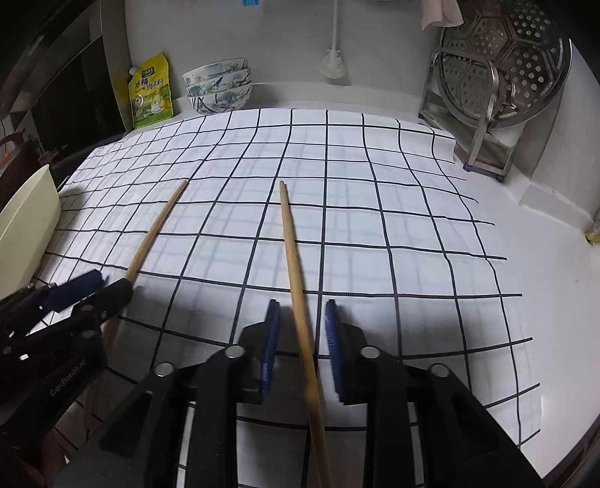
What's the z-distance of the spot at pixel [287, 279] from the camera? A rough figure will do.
0.14 meters
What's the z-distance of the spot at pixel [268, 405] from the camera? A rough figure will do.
0.10 meters
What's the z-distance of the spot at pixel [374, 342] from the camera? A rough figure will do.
0.11 meters
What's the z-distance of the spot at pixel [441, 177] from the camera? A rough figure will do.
0.21 meters
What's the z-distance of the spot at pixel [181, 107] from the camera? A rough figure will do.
0.39 meters
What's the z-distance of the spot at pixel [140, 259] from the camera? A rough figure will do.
0.15 meters
